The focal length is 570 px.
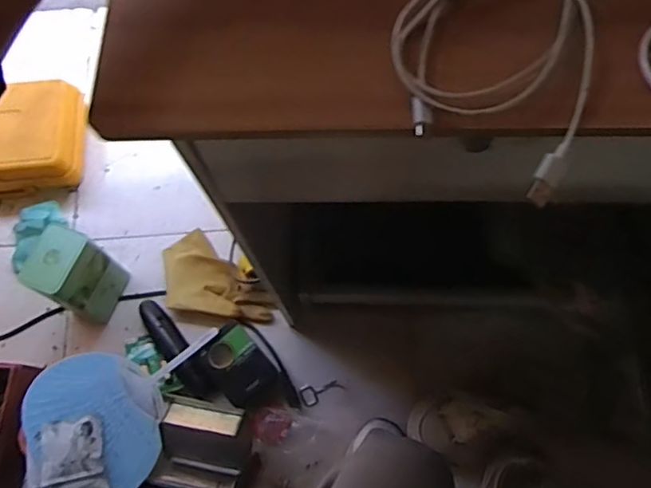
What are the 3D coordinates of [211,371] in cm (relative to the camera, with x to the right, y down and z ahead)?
(-19.3, 21.6, 97.4)

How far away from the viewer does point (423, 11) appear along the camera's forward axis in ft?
1.08

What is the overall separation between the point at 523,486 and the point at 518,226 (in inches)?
15.58

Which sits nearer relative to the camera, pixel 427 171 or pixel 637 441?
pixel 427 171

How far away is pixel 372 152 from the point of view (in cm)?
44.0

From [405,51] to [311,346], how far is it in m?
0.76

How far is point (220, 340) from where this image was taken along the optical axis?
0.98 meters

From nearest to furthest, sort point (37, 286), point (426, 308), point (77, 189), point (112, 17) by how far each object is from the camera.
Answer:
point (112, 17), point (37, 286), point (426, 308), point (77, 189)

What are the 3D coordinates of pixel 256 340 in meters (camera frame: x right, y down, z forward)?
(-0.117, 0.165, 0.974)

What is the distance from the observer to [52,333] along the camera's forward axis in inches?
42.31

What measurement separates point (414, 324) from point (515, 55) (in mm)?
732

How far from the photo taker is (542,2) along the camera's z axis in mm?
331

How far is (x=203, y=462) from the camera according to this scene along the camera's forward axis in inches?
36.92

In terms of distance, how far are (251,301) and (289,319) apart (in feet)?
0.32

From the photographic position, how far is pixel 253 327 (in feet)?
3.31

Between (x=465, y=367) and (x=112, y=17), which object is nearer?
(x=112, y=17)

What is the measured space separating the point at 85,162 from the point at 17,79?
0.19m

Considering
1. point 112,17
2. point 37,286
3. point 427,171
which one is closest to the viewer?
point 112,17

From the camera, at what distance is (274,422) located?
3.080 feet

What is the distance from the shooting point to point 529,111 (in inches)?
12.39

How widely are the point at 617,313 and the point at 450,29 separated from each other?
2.258 ft

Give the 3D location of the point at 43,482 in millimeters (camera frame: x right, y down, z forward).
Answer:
(-438, 370, 894)

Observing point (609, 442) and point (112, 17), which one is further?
point (609, 442)
